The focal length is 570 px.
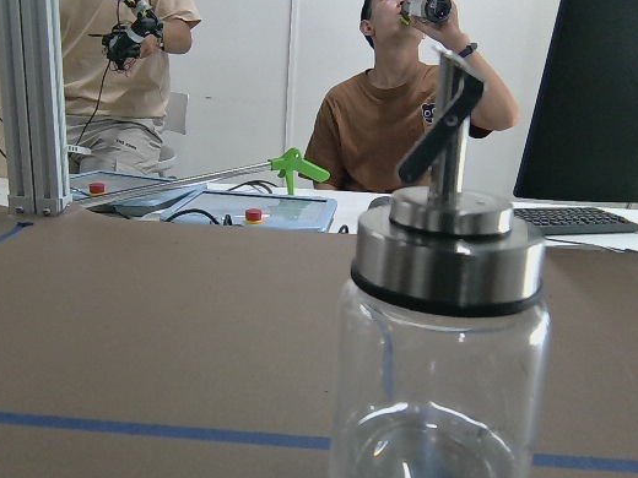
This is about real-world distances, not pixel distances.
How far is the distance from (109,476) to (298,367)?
5.77 inches

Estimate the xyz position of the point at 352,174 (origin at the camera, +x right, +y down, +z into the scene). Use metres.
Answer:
(0.101, -0.193, 1.695)

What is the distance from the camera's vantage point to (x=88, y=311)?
0.462 metres

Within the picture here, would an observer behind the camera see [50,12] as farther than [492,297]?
Yes

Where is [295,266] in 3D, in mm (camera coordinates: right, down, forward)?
(-25, 28, 586)

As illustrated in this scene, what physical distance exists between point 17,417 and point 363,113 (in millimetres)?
1434

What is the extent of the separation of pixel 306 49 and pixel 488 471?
247.2 centimetres

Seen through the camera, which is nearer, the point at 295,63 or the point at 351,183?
the point at 351,183

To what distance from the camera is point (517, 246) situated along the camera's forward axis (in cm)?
14.0

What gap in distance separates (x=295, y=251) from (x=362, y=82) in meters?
1.143

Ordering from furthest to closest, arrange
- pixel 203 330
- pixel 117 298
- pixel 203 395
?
1. pixel 117 298
2. pixel 203 330
3. pixel 203 395

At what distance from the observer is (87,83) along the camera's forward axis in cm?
165.9

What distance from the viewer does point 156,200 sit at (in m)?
1.088

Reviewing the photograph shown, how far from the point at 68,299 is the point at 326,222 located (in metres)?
0.577

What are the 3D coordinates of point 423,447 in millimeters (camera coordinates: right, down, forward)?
(27, 54, 148)

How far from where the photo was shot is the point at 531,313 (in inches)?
5.68

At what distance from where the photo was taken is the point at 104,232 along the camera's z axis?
25.73 inches

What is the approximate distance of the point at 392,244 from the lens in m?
0.142

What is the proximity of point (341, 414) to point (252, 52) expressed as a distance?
2480 mm

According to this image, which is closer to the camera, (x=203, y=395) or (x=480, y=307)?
(x=480, y=307)

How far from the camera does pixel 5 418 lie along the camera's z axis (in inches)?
12.88

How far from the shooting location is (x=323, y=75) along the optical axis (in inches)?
97.83

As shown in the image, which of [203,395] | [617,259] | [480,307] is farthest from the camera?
[617,259]
